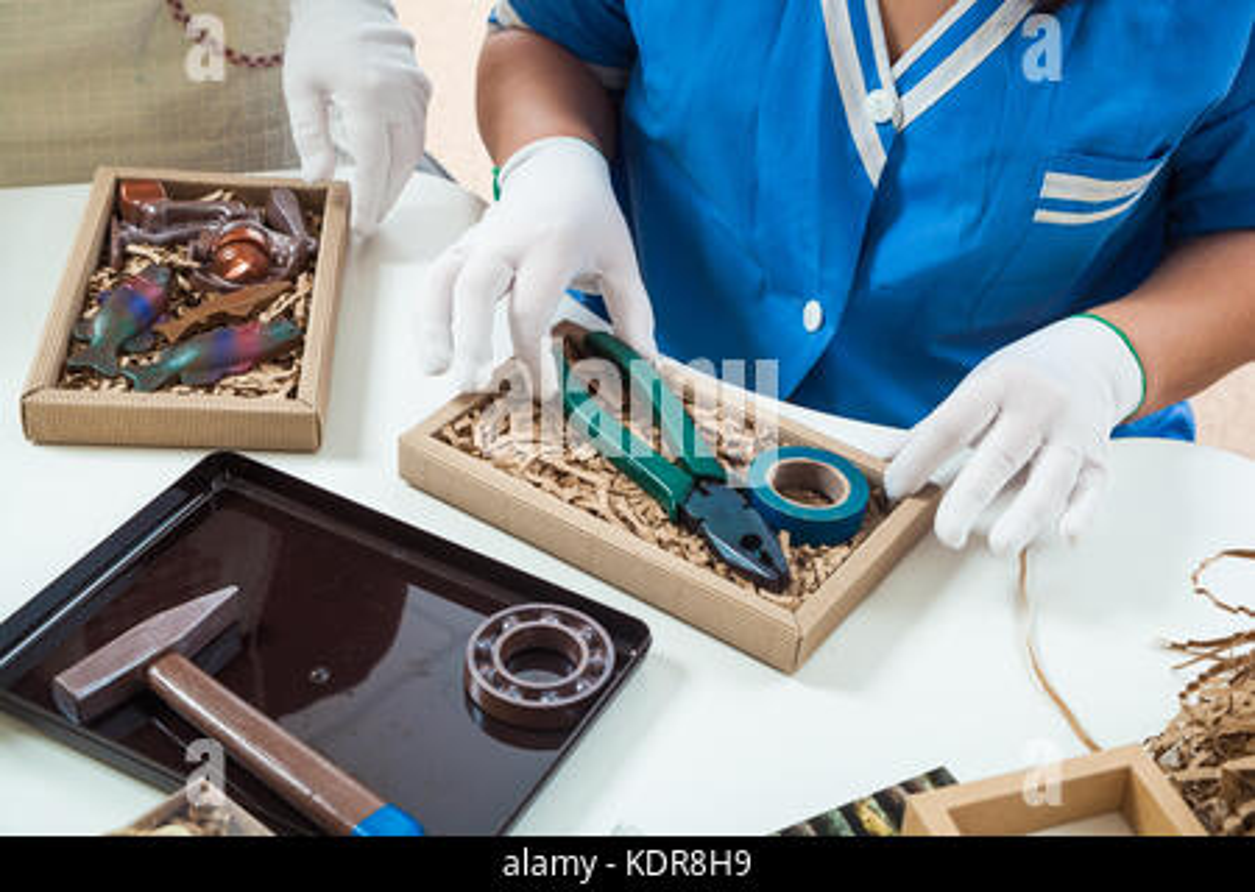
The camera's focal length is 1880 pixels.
Based on the photo, the length of the cardboard gift box near (656,561) is estimated at 0.24m.
A grasp on the blue chocolate tape roll requires a jaw opening of about 0.06m.
Taking depth into account, the white latex glove near (534,266) and the chocolate hammer near (221,714) are 0.34m apart.
